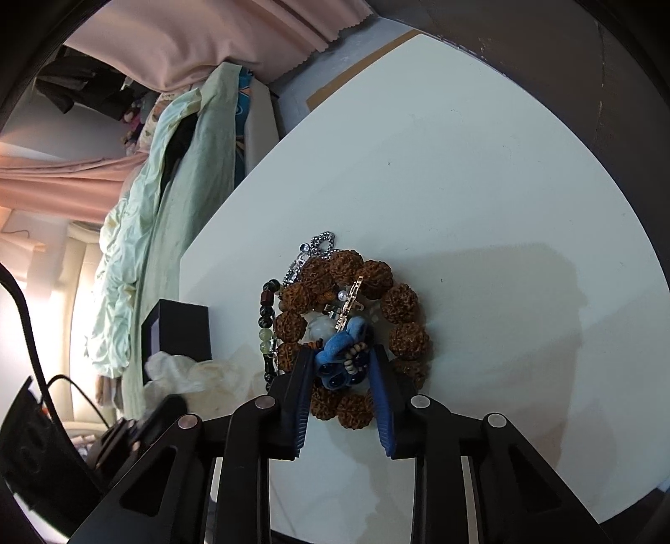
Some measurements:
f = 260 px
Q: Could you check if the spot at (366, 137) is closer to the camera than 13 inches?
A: yes
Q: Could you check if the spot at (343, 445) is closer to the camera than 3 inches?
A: no
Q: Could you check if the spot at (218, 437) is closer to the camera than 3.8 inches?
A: yes
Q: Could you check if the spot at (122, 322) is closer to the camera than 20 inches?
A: no
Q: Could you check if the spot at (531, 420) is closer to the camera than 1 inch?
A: no
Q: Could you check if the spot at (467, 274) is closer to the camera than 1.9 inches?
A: no
